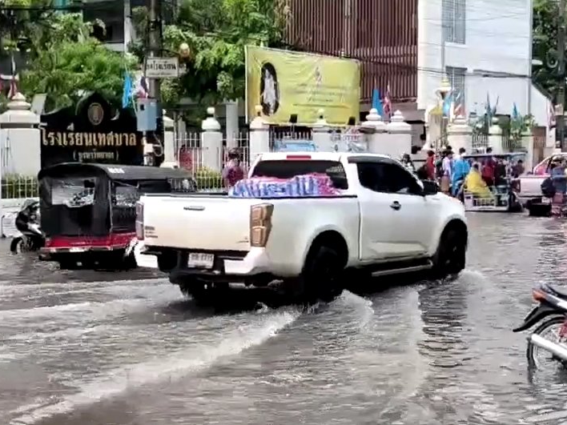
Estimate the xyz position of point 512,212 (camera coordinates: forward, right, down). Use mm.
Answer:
(32045, 6518, 0)

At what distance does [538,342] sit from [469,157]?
24.3 m

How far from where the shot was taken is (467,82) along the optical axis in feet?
149

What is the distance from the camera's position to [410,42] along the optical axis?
141ft

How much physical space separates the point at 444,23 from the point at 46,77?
51.9ft

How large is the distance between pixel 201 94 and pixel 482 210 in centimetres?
1344

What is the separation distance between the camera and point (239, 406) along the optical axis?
7964 millimetres

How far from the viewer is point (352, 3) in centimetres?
4420

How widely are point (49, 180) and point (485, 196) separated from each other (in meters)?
17.8

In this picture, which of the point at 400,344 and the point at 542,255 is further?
the point at 542,255

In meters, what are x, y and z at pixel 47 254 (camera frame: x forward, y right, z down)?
(17.48, -3.69, 0.66)

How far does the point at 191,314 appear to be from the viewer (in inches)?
489

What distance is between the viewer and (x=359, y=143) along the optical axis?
33403 mm

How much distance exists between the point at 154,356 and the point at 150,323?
1.94 metres

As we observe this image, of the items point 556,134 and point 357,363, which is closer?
point 357,363

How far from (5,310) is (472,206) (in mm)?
21669

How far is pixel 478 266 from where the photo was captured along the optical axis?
678 inches

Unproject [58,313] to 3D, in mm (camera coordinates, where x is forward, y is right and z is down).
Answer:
(12462, -2505, 1125)

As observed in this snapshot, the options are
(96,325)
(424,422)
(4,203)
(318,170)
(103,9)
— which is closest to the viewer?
(424,422)

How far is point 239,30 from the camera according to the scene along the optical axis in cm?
4091

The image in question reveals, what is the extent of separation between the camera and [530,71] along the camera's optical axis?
162 feet

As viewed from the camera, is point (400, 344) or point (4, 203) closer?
point (400, 344)

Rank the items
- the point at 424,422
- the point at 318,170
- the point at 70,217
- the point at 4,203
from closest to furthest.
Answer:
the point at 424,422, the point at 318,170, the point at 70,217, the point at 4,203
